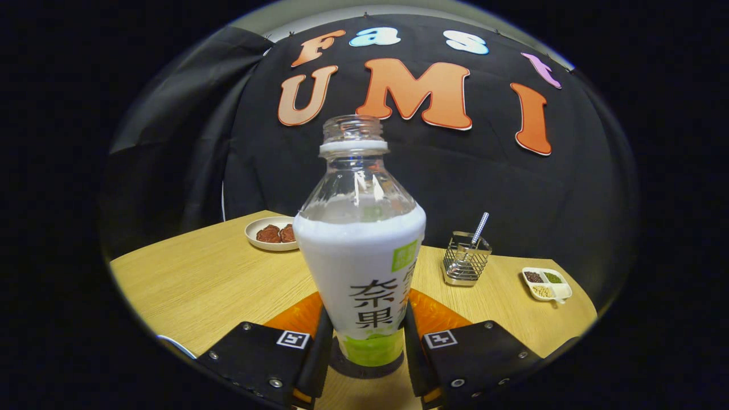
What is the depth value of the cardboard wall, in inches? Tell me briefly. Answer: The camera can't see the cardboard wall from here.
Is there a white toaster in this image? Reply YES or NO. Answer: NO.
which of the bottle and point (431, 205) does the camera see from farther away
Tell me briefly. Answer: Of the bottle and point (431, 205), the more distant from the viewpoint is point (431, 205).
